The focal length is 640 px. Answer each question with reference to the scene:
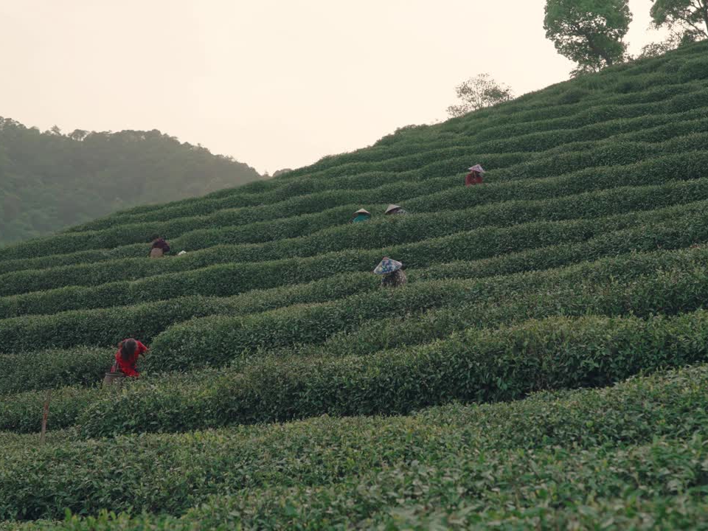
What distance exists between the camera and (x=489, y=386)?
1210cm

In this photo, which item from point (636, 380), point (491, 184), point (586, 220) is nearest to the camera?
point (636, 380)

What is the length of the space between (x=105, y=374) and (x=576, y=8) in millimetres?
46858

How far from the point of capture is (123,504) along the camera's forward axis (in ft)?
28.4

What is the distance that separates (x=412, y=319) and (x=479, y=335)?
115 inches

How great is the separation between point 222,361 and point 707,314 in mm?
11440

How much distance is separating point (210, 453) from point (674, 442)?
6.27 m

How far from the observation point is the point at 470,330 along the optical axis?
43.6ft

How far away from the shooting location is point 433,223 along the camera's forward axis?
23932mm

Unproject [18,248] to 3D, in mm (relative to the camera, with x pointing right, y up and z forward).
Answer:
(-16897, 872, 32725)

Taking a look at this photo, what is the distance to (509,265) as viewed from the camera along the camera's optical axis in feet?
62.0

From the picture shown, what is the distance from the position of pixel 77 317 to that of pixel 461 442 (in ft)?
56.1

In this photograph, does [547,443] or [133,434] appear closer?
[547,443]

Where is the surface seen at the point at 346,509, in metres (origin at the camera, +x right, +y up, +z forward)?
(-0.07, -2.39, 6.29)

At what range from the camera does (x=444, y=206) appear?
2609 centimetres

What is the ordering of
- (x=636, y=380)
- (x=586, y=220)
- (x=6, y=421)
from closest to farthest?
1. (x=636, y=380)
2. (x=6, y=421)
3. (x=586, y=220)

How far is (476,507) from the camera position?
5.59m

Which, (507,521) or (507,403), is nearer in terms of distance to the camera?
(507,521)

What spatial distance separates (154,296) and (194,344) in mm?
6522

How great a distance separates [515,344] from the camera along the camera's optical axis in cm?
1223

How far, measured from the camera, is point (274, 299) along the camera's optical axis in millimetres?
20054

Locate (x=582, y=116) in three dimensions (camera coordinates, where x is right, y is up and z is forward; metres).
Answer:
(11.89, 7.73, 33.08)

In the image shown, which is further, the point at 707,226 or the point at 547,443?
the point at 707,226
